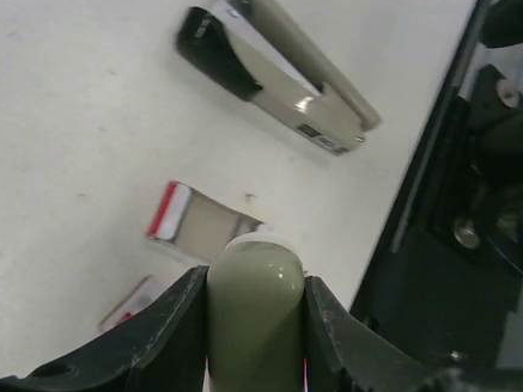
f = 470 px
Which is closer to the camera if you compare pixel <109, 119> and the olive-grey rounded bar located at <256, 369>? Measured from the camera, the closer of pixel <109, 119> and the olive-grey rounded bar located at <256, 369> is the olive-grey rounded bar located at <256, 369>.
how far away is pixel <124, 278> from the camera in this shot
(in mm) The depth of pixel <124, 278> is 269 mm.
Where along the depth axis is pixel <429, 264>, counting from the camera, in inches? The distance between the lens and pixel <429, 264> is 14.9 in.
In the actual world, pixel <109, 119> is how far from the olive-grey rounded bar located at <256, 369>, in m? The olive-grey rounded bar located at <256, 369> lies at a distance from pixel <109, 119> of about 0.207 m.
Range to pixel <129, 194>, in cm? The z-distance from the camera to pixel <129, 194> is 28.2 cm.
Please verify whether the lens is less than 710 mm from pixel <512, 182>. Yes.
